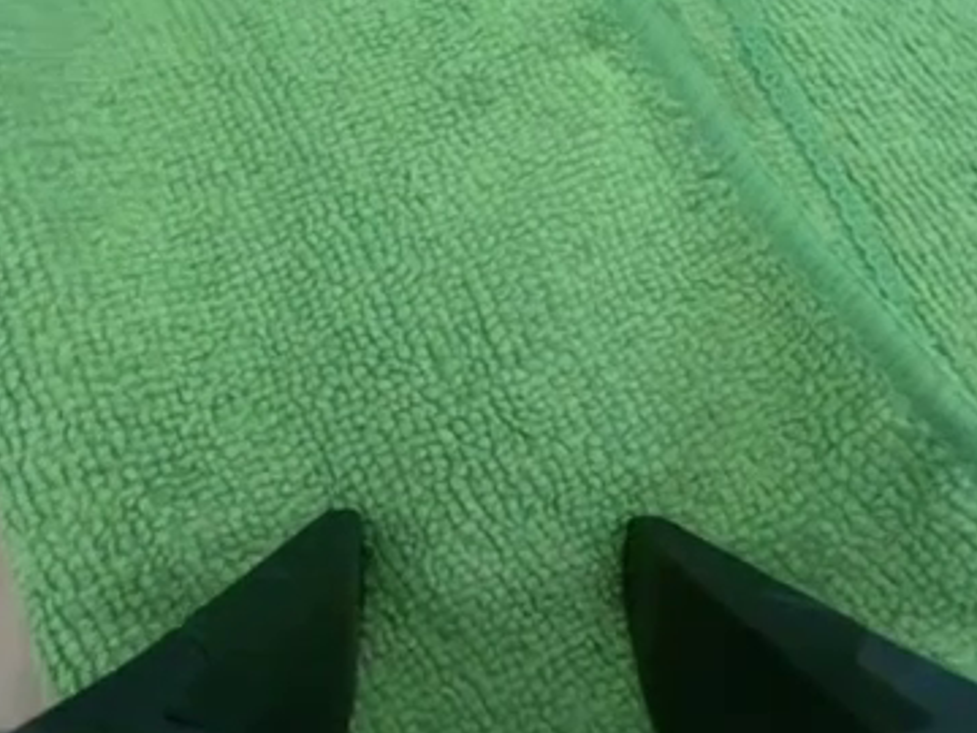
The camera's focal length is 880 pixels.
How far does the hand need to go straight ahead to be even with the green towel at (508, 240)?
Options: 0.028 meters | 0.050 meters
0.028 meters

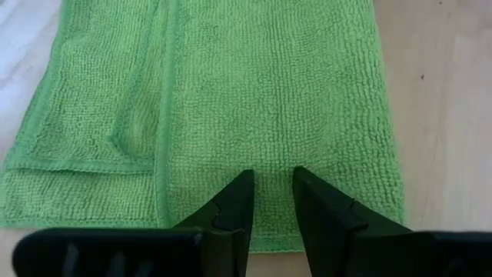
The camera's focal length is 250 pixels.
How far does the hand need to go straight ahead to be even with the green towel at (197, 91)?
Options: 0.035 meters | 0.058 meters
0.035 meters

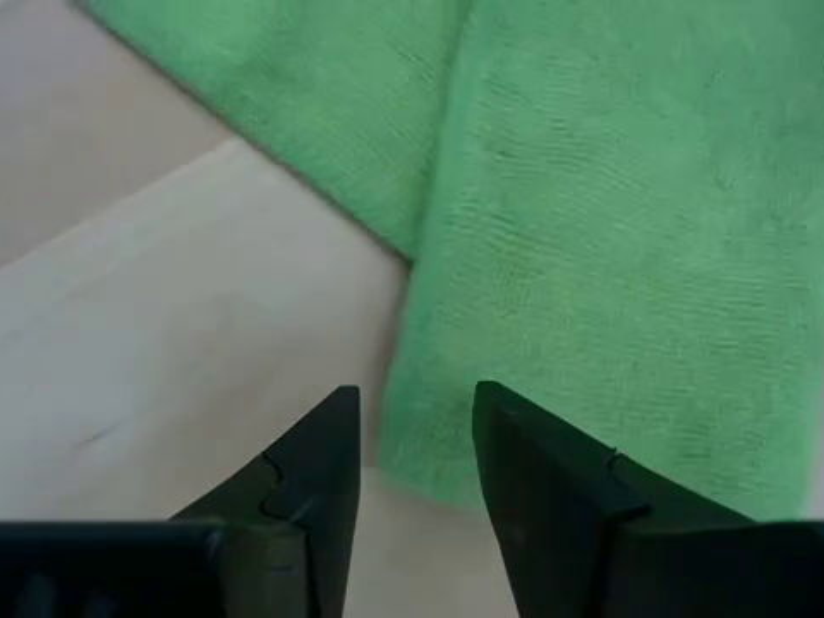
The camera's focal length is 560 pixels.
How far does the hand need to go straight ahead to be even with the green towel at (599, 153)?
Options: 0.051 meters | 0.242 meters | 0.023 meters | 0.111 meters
0.051 meters

